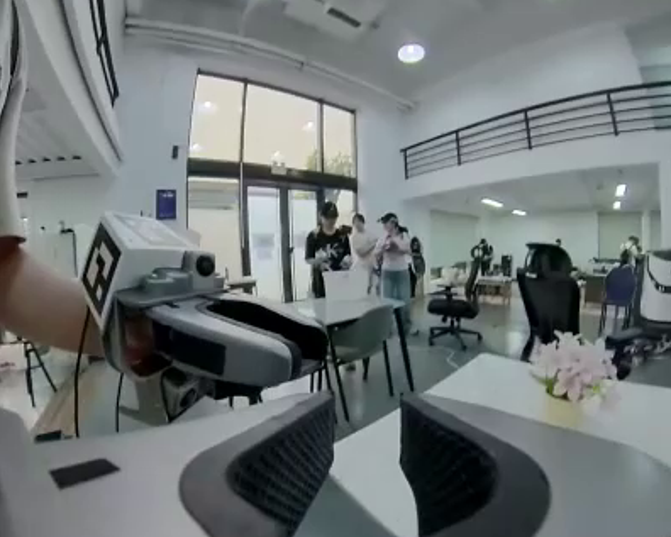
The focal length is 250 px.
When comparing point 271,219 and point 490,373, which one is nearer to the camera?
point 490,373

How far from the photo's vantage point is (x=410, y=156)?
543.5 centimetres

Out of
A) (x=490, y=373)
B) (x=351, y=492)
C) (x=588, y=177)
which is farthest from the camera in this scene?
(x=588, y=177)

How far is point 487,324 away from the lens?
320.0 cm

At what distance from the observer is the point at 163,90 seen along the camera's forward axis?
316.8 cm

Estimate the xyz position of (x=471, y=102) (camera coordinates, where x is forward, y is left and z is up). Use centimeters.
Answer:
(408.7, -259.4, 331.9)

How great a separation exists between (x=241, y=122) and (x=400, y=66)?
3512mm

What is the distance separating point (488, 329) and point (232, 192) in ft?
14.853

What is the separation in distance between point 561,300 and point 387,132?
557.1 centimetres

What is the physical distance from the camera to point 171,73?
3.186 m

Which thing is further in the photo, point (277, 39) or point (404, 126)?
point (404, 126)

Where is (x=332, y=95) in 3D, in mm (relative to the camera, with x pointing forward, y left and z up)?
(4762, 135, 3580)

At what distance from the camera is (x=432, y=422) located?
81 mm

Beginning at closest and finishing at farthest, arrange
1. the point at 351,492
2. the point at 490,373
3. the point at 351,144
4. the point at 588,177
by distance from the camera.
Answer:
the point at 351,492 → the point at 490,373 → the point at 588,177 → the point at 351,144

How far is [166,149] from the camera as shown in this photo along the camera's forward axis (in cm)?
333.3

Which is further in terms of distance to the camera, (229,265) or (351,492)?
(229,265)

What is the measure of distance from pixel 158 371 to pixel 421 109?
6525 mm

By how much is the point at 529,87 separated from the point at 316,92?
4006mm

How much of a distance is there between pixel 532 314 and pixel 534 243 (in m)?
0.428

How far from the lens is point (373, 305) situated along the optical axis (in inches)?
67.47

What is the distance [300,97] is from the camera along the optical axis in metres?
4.628

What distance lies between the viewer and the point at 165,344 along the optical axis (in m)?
0.146

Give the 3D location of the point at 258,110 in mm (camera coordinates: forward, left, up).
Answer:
(4251, 1468, 2860)
